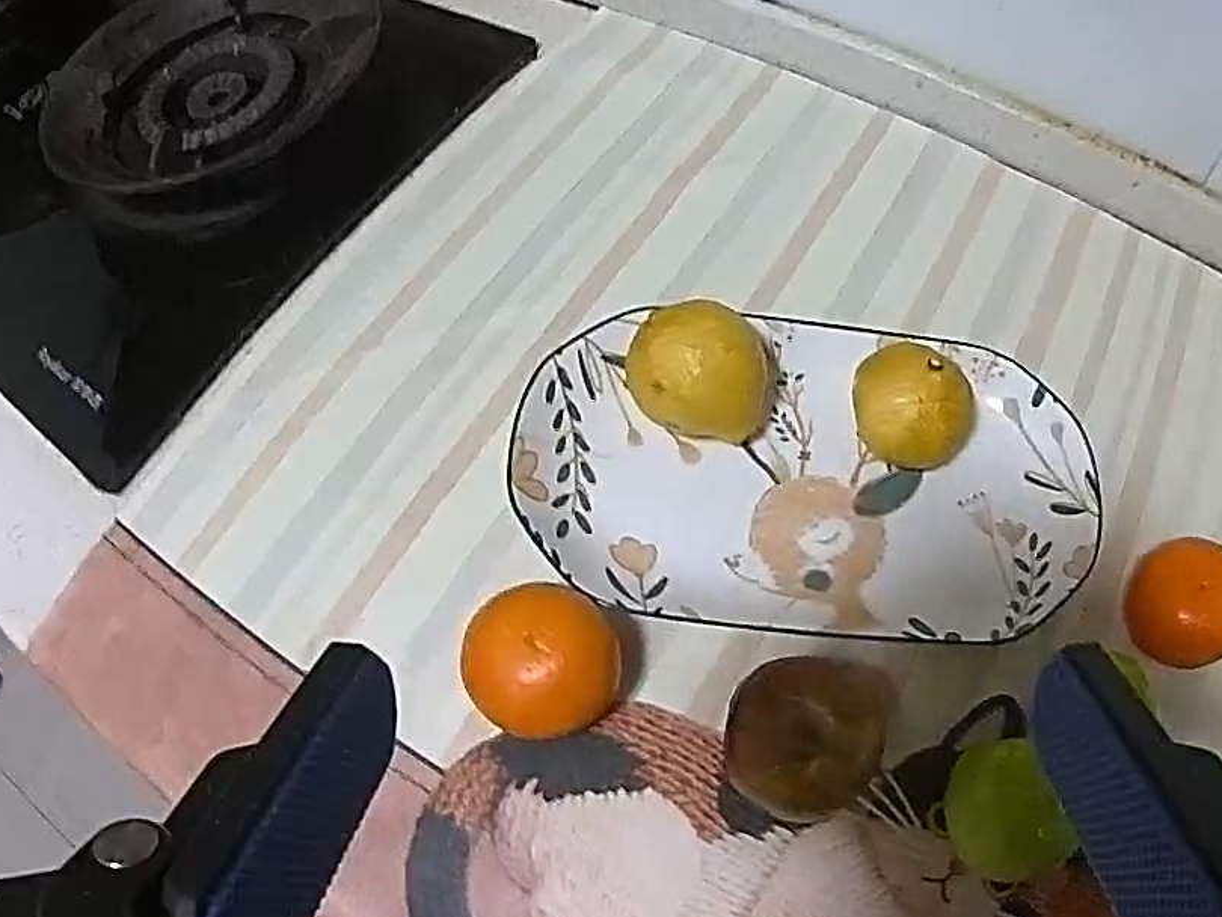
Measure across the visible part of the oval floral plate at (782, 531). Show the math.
Real size: about 28.1 cm
Edges: (508, 448), (1098, 504)
Size in pixels = sqrt((1098 - 508)^2 + (504 - 448)^2) = 593 px
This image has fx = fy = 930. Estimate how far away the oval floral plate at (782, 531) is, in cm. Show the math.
Distance = focal length * real size / size in pixels = 930 * 28.1 / 593 = 44.1 cm
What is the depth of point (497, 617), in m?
0.354
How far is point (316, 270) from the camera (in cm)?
49.3
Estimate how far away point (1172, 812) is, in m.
0.078
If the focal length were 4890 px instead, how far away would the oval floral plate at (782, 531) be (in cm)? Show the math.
Distance = focal length * real size / size in pixels = 4890 * 28.1 / 593 = 231.7 cm
